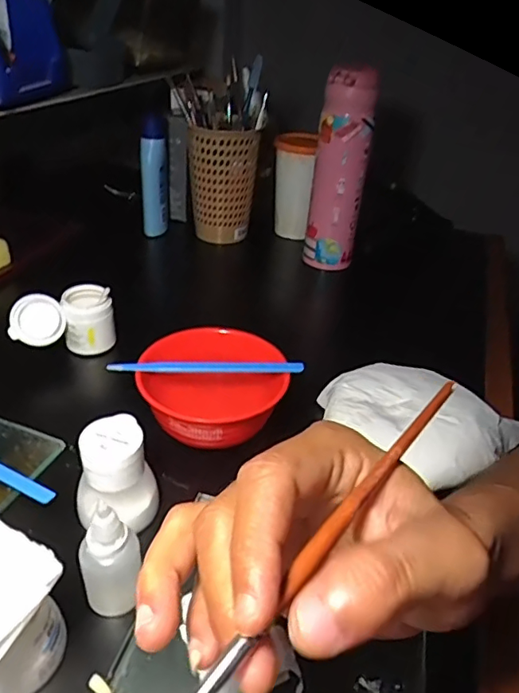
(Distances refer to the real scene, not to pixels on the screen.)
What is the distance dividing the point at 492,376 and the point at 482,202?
1.233 ft

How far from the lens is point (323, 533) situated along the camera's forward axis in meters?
0.176

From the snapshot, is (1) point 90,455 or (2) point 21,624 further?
(1) point 90,455

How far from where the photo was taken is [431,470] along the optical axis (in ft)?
1.164

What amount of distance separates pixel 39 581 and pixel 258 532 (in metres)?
0.132

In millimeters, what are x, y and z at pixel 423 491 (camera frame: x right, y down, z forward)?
(61, 54, 199)

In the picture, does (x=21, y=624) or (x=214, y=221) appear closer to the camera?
(x=21, y=624)

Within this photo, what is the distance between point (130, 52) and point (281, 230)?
295 mm

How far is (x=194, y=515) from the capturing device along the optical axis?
0.669ft

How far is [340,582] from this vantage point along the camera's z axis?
16.1cm

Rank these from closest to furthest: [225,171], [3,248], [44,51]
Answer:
[44,51]
[3,248]
[225,171]

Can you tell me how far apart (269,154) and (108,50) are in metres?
0.242

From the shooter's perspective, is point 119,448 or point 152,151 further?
point 152,151

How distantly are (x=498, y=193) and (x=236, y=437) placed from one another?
1.667 ft

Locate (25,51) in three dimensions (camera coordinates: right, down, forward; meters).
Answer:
(-0.220, -0.277, 0.504)

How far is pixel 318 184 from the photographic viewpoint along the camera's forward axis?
617 millimetres

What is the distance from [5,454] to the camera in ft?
1.235

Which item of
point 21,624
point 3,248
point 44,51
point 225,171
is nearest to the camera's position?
point 21,624

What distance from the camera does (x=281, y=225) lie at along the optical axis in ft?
2.396

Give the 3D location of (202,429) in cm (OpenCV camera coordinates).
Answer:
(-3.9, 5.6, 36.4)

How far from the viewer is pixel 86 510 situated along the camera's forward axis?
0.331 meters

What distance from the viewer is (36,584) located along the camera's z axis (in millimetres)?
237

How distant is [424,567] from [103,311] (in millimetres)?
375
